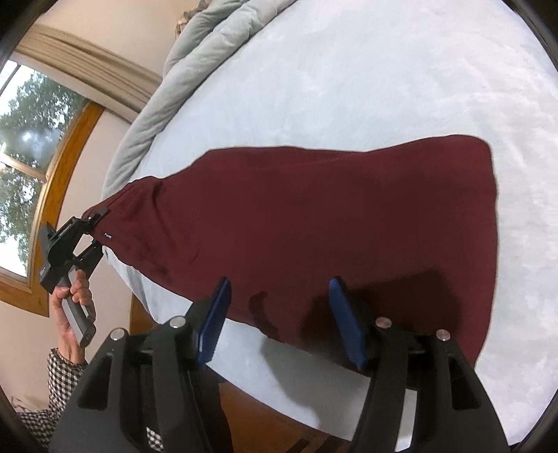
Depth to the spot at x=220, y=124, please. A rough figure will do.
It's 38 centimeters away.
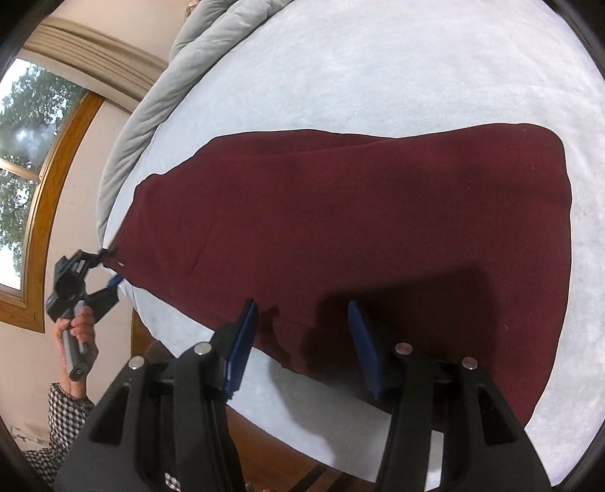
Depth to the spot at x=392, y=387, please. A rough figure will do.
It's 6 centimeters away.
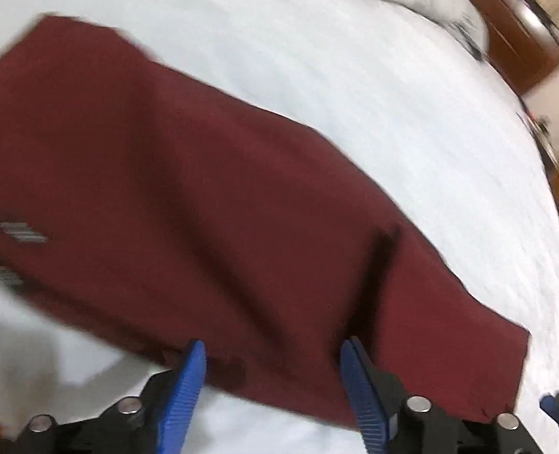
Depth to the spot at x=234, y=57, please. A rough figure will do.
It's 30 centimeters away.
